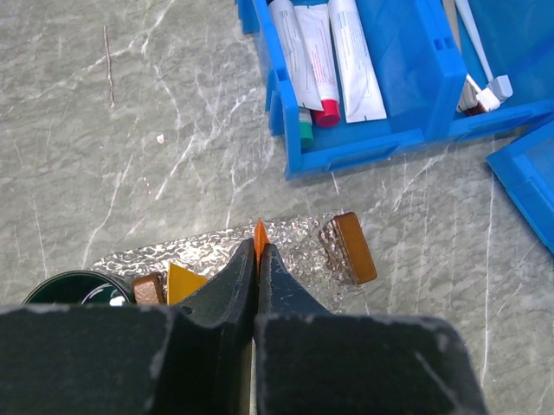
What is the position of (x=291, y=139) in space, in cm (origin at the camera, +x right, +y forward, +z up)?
(1.3, 29.4, 6.1)

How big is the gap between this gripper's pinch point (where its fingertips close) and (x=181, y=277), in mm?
77

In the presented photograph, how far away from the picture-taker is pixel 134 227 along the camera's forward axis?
353 millimetres

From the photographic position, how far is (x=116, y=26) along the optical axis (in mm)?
397

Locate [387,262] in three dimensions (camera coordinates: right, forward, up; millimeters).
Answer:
(120, 363, -57)

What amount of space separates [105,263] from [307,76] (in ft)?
0.934

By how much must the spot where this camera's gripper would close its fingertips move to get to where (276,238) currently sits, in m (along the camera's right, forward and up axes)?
(0.007, 0.210, -0.012)

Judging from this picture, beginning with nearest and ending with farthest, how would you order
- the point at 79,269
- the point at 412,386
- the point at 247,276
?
the point at 412,386 → the point at 247,276 → the point at 79,269

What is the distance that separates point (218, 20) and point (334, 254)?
1.037 ft

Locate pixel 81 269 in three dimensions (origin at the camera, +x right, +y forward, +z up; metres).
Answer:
(-0.197, 0.341, -0.061)

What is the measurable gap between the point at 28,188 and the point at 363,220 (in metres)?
0.360

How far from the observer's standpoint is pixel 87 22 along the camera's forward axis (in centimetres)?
39.5

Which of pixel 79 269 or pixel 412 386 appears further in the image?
pixel 79 269

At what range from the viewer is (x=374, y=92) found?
0.387m

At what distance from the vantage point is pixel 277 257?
0.122m

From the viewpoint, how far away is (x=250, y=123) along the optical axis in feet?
1.261

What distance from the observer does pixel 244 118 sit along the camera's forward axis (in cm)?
38.5

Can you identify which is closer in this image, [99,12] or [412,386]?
[412,386]

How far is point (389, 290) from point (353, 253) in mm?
109

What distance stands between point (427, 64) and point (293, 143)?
0.459 feet

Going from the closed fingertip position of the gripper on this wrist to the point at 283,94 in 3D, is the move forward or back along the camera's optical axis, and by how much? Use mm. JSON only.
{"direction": "forward", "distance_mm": 122}

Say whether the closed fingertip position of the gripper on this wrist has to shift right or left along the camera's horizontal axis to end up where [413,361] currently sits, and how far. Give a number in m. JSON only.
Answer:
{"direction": "right", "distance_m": 0.019}

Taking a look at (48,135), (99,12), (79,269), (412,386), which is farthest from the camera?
(99,12)

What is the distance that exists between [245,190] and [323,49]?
18.3 centimetres

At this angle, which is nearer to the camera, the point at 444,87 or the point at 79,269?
the point at 444,87

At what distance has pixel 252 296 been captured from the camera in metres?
0.094

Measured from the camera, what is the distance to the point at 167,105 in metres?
0.382
